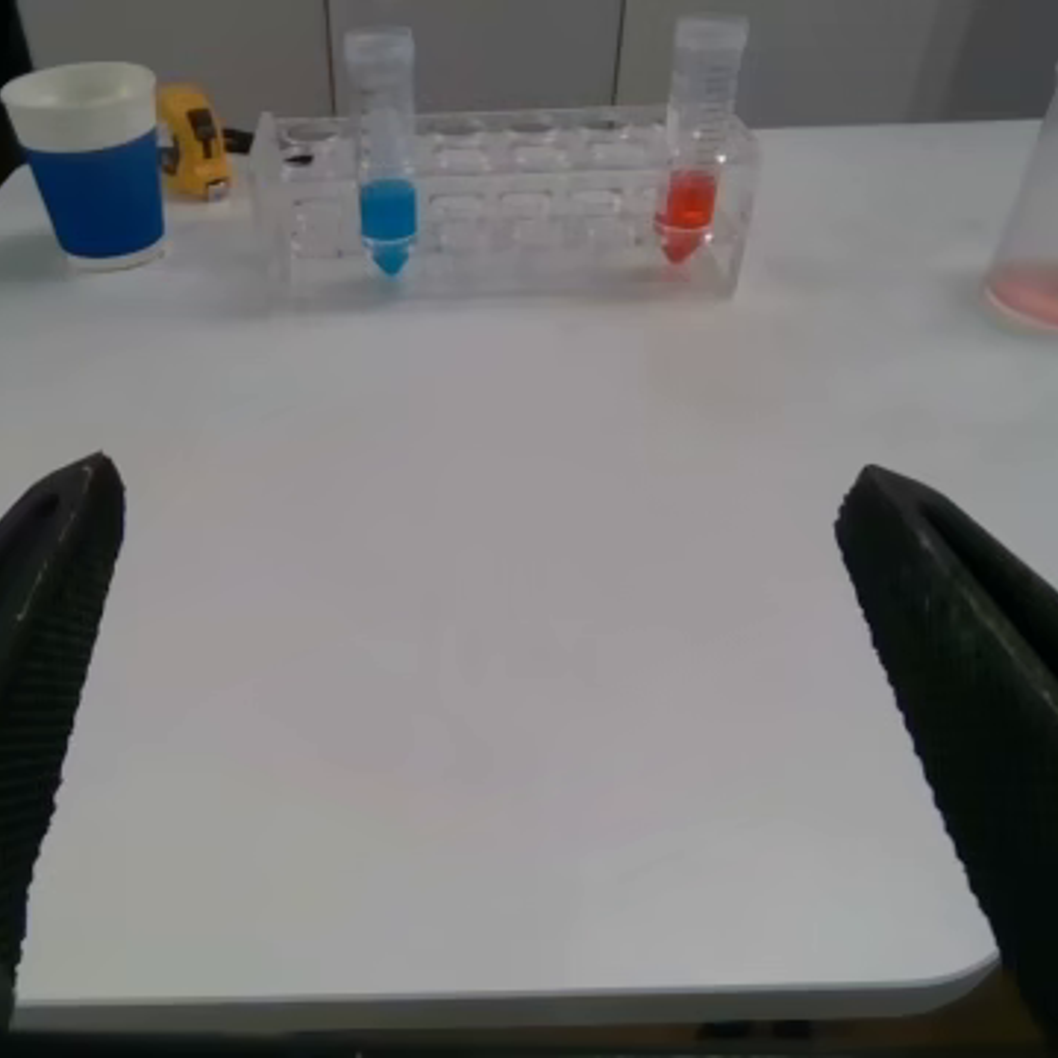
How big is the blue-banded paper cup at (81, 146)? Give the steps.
Physical size ≈ 10.7 cm
Edge pixels: (76, 66), (89, 268)
Size in the image = sqrt((89 - 76)^2 + (268 - 66)^2) = 202 px
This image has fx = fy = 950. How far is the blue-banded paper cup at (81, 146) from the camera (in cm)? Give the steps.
Depth = focal length * physical size / size in the image = 950 * 10.7 / 202 = 50.3 cm
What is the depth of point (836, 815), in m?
0.247
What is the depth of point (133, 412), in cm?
40.9
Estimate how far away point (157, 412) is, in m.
0.408
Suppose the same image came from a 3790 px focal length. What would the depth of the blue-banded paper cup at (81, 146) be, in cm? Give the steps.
Depth = focal length * physical size / size in the image = 3790 * 10.7 / 202 = 200.8 cm
